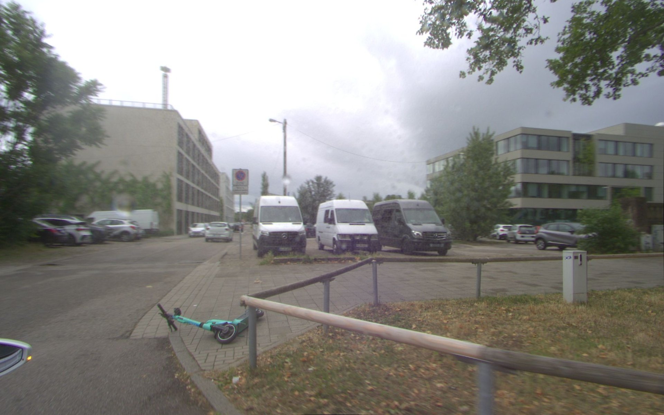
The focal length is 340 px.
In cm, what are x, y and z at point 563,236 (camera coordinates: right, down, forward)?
(1271, 120, 1869)

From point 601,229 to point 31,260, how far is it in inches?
863

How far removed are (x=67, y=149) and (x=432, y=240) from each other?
16.3 meters

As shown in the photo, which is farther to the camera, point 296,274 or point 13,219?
point 13,219

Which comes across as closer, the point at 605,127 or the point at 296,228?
the point at 296,228

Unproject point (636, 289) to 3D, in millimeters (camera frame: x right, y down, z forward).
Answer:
(6641, 1582, 7421)

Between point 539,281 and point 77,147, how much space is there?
59.9 feet

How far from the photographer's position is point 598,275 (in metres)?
9.34

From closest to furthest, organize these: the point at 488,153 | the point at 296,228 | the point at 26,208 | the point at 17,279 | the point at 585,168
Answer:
the point at 17,279
the point at 296,228
the point at 26,208
the point at 488,153
the point at 585,168

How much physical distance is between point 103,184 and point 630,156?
266 ft

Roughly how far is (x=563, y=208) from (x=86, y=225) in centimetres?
6344

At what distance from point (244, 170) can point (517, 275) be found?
9665 mm

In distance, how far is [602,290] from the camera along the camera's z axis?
7.34 meters

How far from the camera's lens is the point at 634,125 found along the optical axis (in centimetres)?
6559

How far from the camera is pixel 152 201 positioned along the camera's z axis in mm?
39796

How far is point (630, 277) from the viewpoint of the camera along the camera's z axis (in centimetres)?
908

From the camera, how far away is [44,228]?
1597 cm

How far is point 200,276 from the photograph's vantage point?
29.7 feet

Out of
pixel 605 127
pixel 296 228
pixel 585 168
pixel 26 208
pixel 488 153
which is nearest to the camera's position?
pixel 296 228

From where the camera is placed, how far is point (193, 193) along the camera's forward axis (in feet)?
174

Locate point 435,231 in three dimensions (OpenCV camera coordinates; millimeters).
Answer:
(4341, 700, 14349)

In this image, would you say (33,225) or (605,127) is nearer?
(33,225)

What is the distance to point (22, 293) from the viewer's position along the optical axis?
7.04 meters
